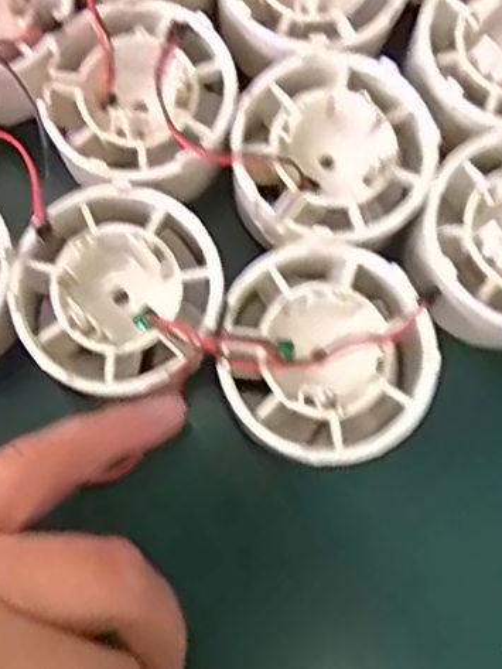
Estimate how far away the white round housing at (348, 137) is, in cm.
22.5
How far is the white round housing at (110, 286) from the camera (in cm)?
21.6
